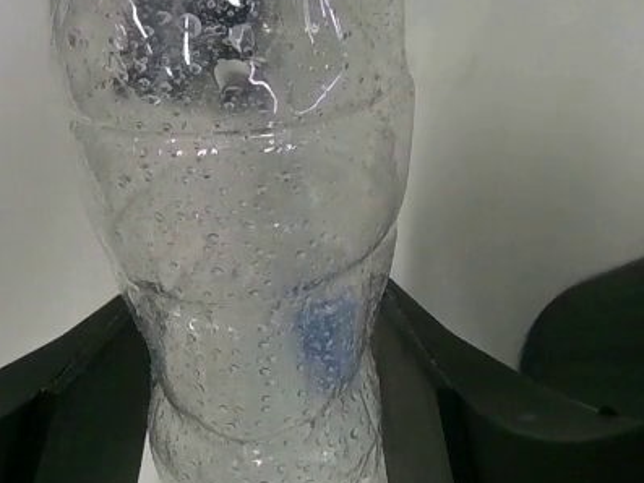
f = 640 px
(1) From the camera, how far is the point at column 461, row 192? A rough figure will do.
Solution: 21 inches
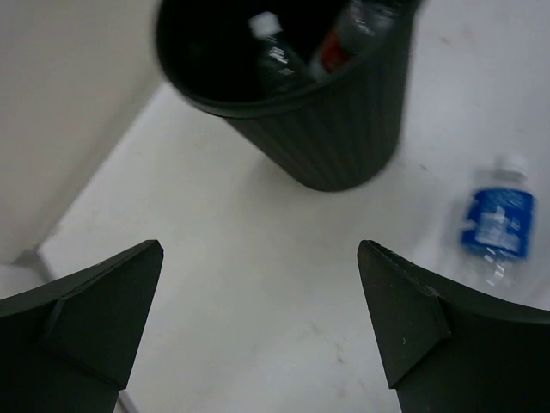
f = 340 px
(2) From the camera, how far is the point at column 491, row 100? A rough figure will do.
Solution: 17 inches
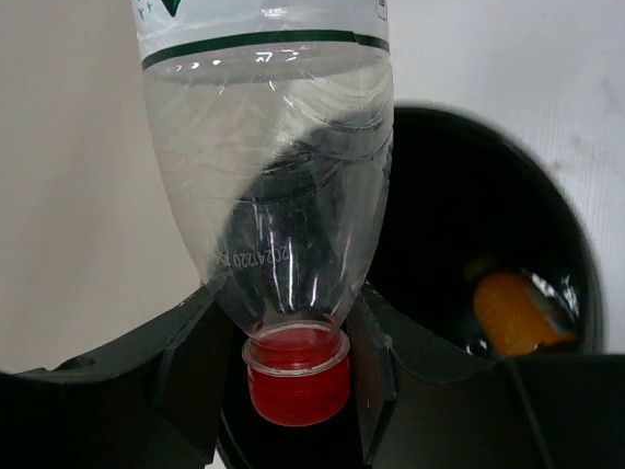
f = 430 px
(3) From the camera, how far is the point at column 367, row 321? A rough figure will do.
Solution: 4 inches
